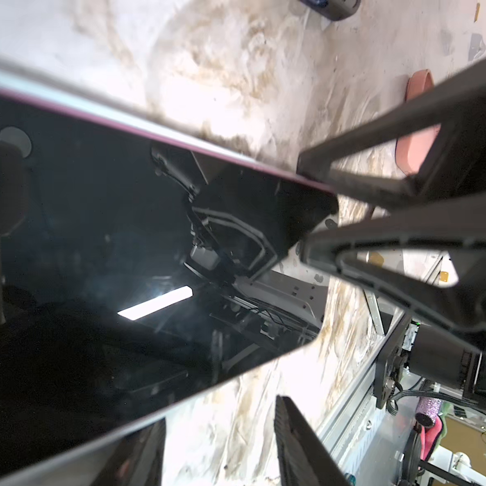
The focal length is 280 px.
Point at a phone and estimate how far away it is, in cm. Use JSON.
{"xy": [81, 244], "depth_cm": 6.9}
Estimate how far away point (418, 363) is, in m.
0.347
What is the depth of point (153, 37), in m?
0.075
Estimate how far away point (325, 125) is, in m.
0.149
